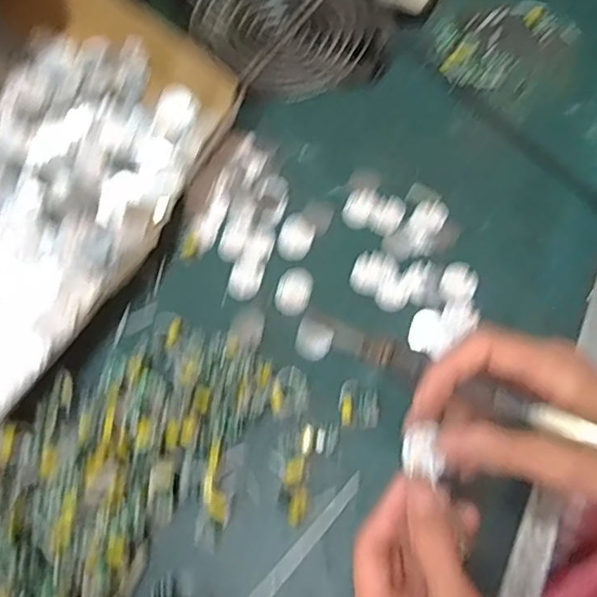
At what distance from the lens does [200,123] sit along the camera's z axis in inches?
18.48

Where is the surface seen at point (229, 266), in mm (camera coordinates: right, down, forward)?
(-51, -27, 436)

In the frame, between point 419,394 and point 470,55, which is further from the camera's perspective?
point 470,55

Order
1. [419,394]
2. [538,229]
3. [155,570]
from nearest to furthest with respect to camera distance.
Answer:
1. [419,394]
2. [155,570]
3. [538,229]

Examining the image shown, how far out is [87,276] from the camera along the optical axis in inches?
16.83

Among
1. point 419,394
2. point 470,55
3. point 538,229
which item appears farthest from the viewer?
point 470,55

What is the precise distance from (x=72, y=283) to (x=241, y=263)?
121mm

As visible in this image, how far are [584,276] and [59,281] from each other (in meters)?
0.376

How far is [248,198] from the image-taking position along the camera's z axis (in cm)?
45.0

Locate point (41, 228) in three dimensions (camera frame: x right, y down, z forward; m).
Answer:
(-0.189, -0.054, 0.428)

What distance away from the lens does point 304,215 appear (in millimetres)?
440

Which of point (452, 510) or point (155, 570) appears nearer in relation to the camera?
point (452, 510)

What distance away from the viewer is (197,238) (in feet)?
1.438

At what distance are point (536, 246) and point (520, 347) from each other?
6.68 inches

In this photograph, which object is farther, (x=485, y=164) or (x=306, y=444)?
(x=485, y=164)

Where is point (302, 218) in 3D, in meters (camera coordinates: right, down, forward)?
(0.004, -0.064, 0.439)

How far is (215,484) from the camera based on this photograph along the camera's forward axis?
0.371 m

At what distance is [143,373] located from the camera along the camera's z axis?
15.65 inches

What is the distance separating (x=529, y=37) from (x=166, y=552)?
0.484 meters

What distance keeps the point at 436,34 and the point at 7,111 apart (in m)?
0.365

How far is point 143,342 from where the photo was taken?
0.415m

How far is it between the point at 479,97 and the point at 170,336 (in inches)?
12.35

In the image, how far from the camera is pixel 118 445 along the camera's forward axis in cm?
35.6
